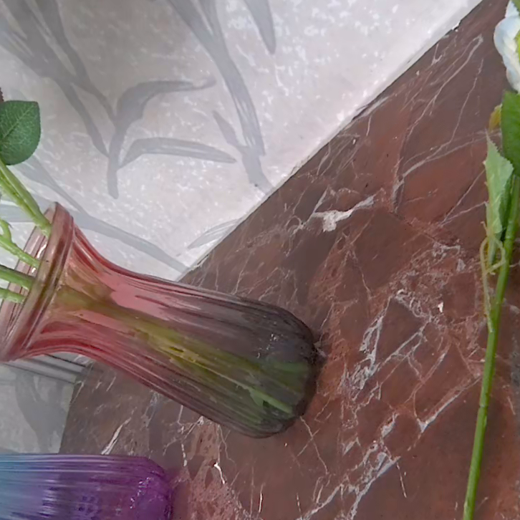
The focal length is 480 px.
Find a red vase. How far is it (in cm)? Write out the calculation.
Pixel: (221, 352)
Opposite edges: (34, 286), (306, 403)
Size in the image = sqrt((306 - 34)**2 + (403 - 286)**2) = 296 px
Actual size ~ 20.8 cm
Depth = focal length * actual size / size in the image = 480 * 20.8 / 296 = 33.7 cm
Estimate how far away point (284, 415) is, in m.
0.383
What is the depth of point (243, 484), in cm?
42.5
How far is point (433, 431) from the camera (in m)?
0.300
